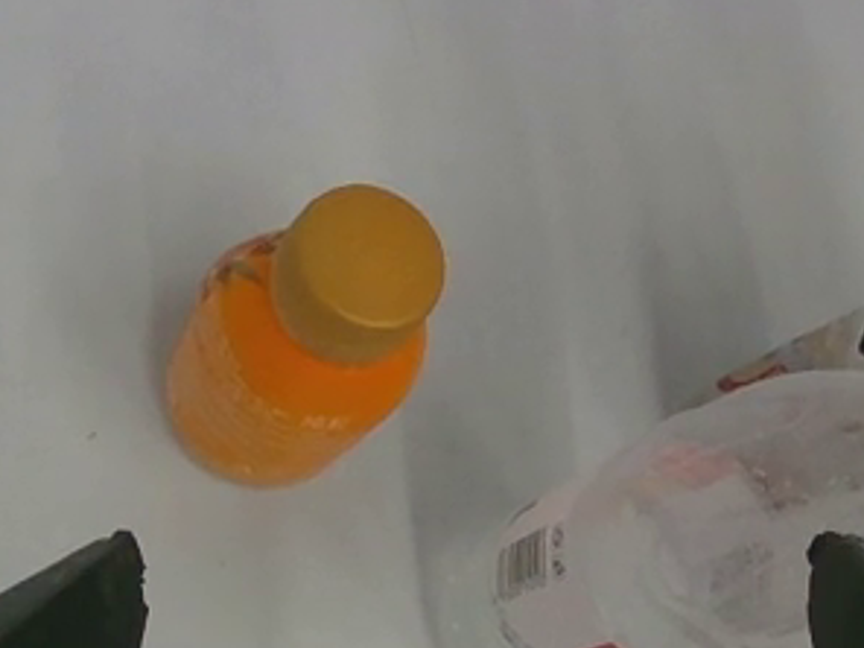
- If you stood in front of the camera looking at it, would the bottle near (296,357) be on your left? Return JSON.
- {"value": "no"}
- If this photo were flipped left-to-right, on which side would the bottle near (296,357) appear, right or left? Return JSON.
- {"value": "right"}
